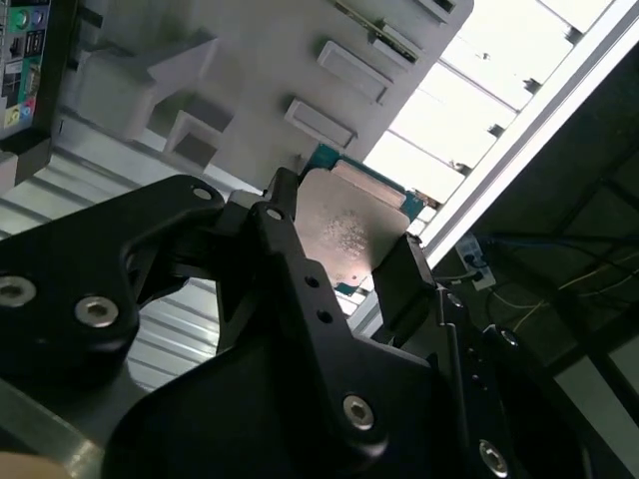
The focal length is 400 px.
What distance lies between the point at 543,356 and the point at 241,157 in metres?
1.758

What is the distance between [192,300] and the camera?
0.429 metres

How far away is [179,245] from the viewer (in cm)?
9.8

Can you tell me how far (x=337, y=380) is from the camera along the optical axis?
0.064 m

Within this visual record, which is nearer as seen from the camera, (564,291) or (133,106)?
(133,106)

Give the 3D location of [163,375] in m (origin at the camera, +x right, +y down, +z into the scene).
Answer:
(-0.198, 0.177, 0.502)

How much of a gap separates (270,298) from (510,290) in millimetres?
1549

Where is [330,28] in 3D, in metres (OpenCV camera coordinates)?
(0.009, -0.147, 0.276)

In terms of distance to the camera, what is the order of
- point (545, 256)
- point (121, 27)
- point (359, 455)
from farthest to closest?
point (545, 256)
point (121, 27)
point (359, 455)

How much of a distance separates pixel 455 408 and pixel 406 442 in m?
0.013

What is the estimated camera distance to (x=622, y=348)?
1.149 m

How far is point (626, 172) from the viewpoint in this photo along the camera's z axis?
115.5cm

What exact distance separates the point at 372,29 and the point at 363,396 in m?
0.263

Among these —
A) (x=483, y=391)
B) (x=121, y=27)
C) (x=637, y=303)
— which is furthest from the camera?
(x=637, y=303)

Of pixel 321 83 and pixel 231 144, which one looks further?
pixel 231 144

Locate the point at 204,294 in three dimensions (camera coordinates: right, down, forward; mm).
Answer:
(-122, 62, 424)

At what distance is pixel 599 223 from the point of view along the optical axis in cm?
126.1

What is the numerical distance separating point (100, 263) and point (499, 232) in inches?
53.68

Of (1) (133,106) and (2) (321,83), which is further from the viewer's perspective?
(2) (321,83)

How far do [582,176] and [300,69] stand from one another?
3.911 feet

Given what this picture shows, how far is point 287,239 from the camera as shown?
0.317ft

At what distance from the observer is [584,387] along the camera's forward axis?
155.9 cm

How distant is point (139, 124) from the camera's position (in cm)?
18.1
